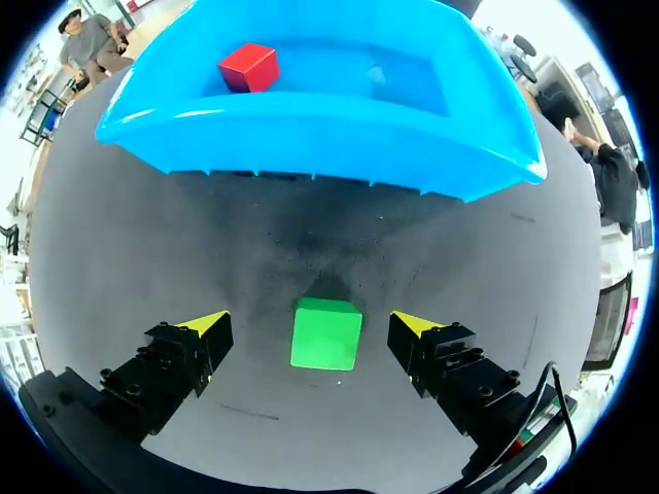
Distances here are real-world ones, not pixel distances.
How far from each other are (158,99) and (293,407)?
0.720ft

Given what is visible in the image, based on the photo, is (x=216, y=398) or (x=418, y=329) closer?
(x=418, y=329)

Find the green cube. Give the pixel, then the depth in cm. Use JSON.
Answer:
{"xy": [325, 331], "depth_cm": 9.0}

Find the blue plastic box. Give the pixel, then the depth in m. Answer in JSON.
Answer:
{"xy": [309, 128], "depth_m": 0.071}

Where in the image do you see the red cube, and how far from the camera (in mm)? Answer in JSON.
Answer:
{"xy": [248, 67], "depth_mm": 101}

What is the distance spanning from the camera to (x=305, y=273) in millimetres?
121

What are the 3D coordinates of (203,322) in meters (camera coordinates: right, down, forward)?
(-0.050, 0.036, 0.081)

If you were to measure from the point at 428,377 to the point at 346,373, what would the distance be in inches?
2.55

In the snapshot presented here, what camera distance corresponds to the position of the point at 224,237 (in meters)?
0.122

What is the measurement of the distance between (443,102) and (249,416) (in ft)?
0.927

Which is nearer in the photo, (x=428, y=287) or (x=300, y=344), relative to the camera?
(x=300, y=344)

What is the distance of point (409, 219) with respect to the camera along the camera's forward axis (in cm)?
12.5

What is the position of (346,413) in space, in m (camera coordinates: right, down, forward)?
(0.019, 0.116, 0.111)

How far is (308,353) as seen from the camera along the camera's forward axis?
8.9cm

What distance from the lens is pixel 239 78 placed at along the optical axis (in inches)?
4.25

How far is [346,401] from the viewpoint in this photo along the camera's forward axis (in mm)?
112

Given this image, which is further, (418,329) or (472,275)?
(472,275)

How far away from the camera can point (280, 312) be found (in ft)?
0.390

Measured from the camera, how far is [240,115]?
5.9 centimetres

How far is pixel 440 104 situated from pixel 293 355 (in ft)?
0.661
